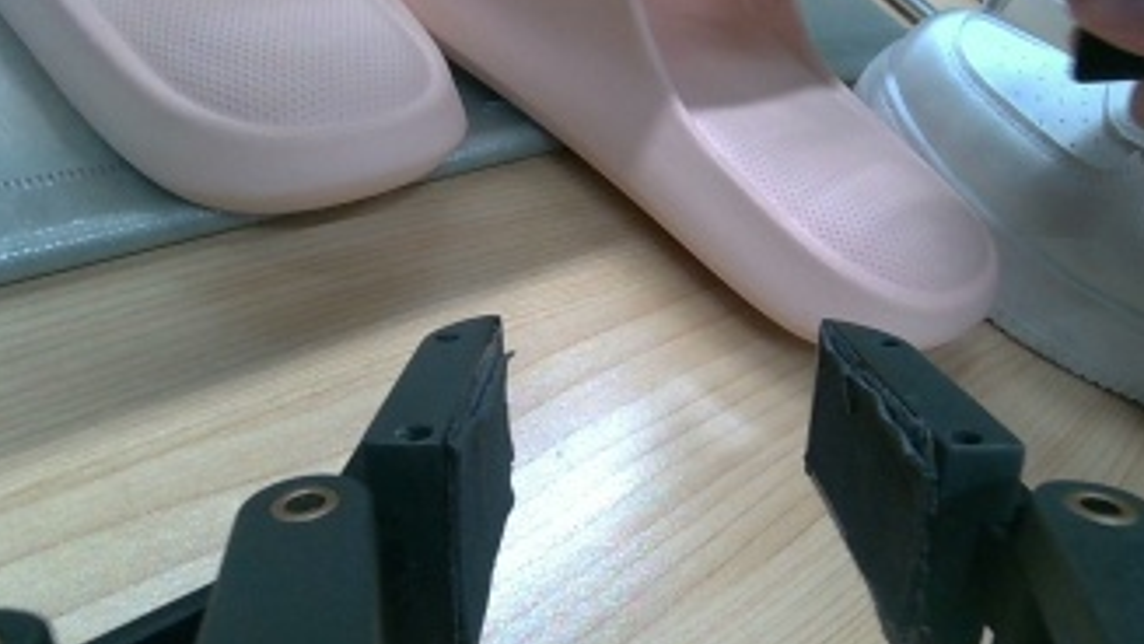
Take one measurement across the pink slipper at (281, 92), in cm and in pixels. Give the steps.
True size ≈ 9.2 cm
Edges: (64, 92), (453, 92)
Apparent size = 453 − 64 = 389 px
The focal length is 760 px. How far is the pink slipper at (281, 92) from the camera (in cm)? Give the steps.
Distance from the camera = focal length × true size ÷ apparent size = 760 × 9.2 ÷ 389 = 18.0 cm
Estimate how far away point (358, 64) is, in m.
0.191
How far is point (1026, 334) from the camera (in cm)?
26.5
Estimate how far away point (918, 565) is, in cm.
8.2
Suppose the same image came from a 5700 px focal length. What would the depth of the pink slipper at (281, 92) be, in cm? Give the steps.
Distance from the camera = focal length × true size ÷ apparent size = 5700 × 9.2 ÷ 389 = 134.8 cm
